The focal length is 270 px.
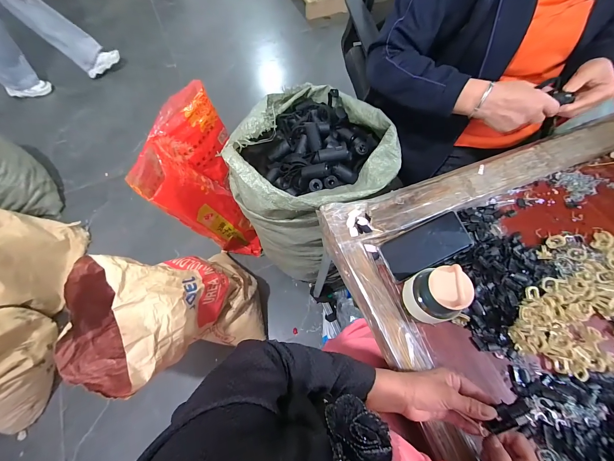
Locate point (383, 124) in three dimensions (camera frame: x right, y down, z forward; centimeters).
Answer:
(16.9, -23.3, 58.6)

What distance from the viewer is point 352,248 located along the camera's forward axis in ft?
1.582

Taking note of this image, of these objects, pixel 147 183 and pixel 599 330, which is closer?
pixel 599 330

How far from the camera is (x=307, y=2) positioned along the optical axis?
189.3 cm

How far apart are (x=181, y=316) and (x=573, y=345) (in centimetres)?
78.1

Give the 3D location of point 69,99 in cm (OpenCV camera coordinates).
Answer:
(-158.5, -87.4, 176.9)

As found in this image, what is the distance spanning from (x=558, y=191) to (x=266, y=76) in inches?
77.84

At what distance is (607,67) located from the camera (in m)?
0.466

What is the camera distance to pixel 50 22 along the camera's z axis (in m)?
1.486

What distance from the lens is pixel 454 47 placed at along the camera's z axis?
52.3cm

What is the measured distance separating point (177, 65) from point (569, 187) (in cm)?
207.4

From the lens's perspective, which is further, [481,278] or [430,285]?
[481,278]

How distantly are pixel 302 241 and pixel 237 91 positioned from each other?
1774 millimetres

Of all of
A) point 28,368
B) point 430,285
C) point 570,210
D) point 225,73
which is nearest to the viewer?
point 430,285

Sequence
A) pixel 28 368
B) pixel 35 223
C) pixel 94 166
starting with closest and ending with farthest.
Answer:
pixel 28 368 < pixel 35 223 < pixel 94 166

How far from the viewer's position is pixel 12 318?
842 millimetres

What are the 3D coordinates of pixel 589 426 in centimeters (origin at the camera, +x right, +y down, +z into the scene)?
(39.8, 27.7, 37.4)

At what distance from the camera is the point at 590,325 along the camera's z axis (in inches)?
17.30

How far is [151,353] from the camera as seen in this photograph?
61.3 centimetres

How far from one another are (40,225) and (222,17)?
1888 millimetres

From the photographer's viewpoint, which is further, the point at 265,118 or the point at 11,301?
the point at 11,301

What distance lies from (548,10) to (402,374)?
67.6 centimetres

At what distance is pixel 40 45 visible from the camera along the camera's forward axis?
1580 mm
